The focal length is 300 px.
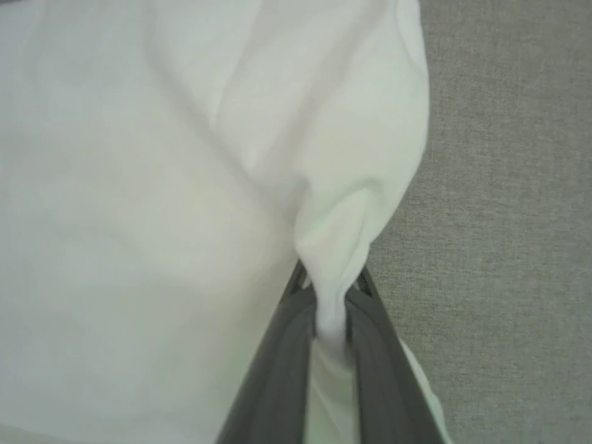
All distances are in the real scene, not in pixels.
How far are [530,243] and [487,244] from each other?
0.89 inches

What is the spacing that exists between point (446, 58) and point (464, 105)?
2.5 centimetres

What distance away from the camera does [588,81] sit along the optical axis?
0.136m

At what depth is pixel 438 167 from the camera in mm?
138

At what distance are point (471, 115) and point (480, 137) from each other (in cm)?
1.2

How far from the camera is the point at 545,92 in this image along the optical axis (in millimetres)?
138

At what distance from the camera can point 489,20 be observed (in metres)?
0.140

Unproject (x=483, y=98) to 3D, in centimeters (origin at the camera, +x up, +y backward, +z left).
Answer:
(6.0, -13.9, -9.1)

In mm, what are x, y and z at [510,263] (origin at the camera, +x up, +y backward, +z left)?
(-19, -129, -96)

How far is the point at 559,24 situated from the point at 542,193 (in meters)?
0.089

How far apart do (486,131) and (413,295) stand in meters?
0.086

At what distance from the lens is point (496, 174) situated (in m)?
0.133

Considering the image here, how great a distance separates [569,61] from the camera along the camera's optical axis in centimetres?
13.7

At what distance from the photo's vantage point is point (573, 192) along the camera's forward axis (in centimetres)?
13.3

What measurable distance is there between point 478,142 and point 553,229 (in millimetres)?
54

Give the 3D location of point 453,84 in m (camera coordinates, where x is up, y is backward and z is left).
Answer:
(0.067, -0.141, -0.076)

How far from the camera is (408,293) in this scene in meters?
0.125

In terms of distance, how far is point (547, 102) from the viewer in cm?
13.7
